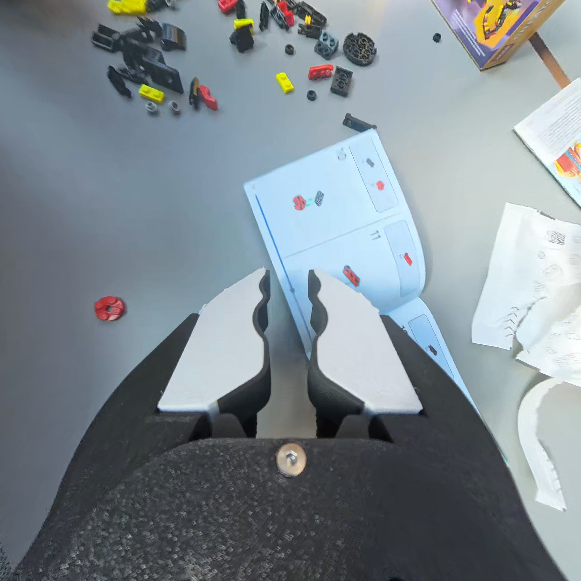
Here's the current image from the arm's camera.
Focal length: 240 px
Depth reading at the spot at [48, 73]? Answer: 18.0cm
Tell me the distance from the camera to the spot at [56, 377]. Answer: 14.9cm
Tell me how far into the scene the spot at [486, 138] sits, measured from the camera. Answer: 23.7cm
